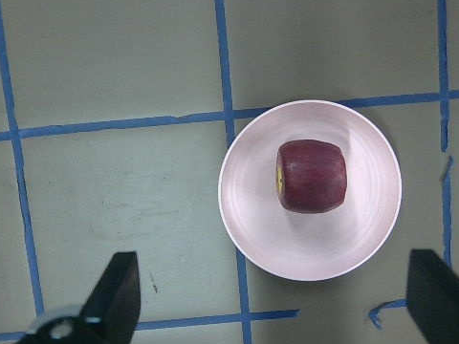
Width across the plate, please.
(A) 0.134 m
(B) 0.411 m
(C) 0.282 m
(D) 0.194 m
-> D
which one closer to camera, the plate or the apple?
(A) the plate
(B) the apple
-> B
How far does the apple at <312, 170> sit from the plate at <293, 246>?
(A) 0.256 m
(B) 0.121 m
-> B
